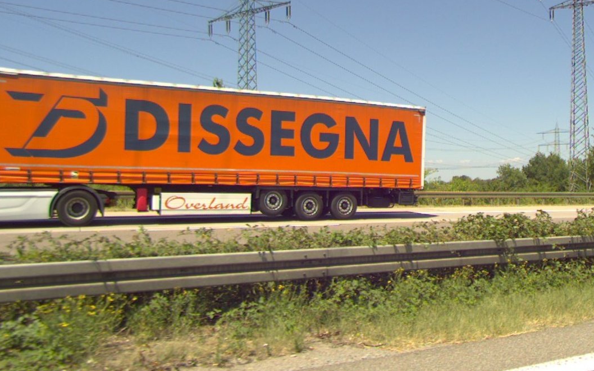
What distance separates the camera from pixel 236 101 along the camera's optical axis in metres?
17.8

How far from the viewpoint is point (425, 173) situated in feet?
67.2

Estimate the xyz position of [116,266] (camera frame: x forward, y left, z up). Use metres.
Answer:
(5.24, 1.58, -0.69)

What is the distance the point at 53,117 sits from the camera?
17.0 metres

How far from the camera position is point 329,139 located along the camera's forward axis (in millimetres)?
18932

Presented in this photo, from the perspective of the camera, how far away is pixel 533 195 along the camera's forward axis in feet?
112

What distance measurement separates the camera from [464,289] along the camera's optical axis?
20.7 feet

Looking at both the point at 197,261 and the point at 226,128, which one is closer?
the point at 197,261

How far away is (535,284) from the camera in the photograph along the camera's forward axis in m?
6.67

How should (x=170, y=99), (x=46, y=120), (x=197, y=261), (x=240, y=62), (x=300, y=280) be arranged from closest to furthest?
1. (x=197, y=261)
2. (x=300, y=280)
3. (x=46, y=120)
4. (x=170, y=99)
5. (x=240, y=62)

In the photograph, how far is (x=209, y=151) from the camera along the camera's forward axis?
1754 centimetres

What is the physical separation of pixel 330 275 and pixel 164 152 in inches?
454

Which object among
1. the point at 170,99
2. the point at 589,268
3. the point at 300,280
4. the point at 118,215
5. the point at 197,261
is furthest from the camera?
the point at 118,215

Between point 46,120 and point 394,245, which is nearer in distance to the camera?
point 394,245

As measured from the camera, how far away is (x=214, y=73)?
28735mm

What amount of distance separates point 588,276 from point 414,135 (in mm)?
13701

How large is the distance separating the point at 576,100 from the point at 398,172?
196ft

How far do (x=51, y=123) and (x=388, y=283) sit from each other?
1327 cm

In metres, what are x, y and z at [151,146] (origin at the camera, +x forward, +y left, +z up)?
(16.93, 4.16, 1.10)

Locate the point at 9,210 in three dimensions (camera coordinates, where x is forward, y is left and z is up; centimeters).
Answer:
(1580, 744, -61)

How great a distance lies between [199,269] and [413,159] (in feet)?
51.3

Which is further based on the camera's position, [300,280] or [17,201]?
[17,201]

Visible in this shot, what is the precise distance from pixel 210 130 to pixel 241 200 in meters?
2.33
